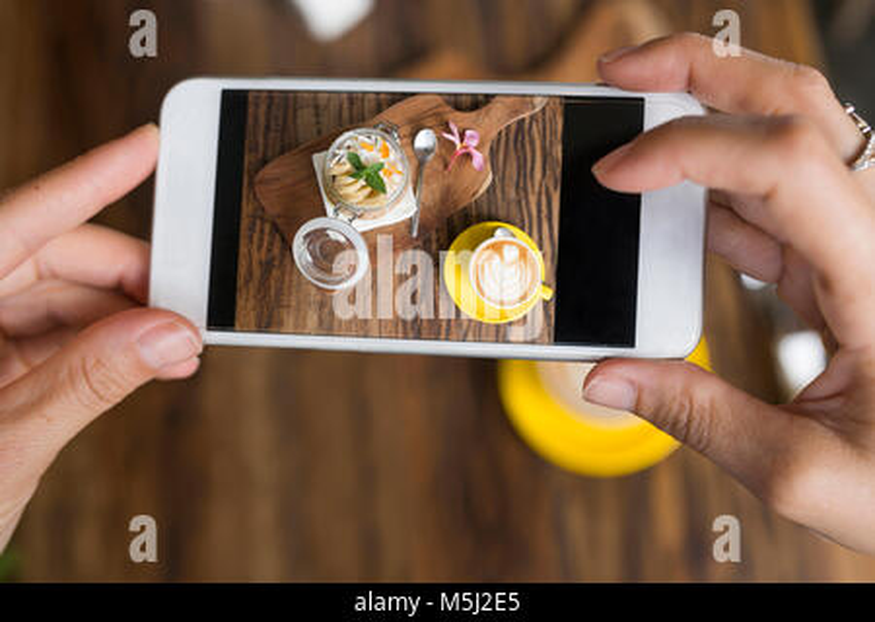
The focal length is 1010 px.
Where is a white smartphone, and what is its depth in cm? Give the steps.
Position in the image: (422, 218)
Endpoints: (158, 195), (702, 241)
Apparent size = √((702 − 158)² + (241 − 195)²) = 546 px
Real size ≈ 13.8 cm
Depth = focal length × real size ÷ apparent size = 1010 × 13.8 ÷ 546 = 25.5 cm
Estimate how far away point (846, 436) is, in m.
0.225
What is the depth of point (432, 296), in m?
0.254
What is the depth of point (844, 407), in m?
0.229
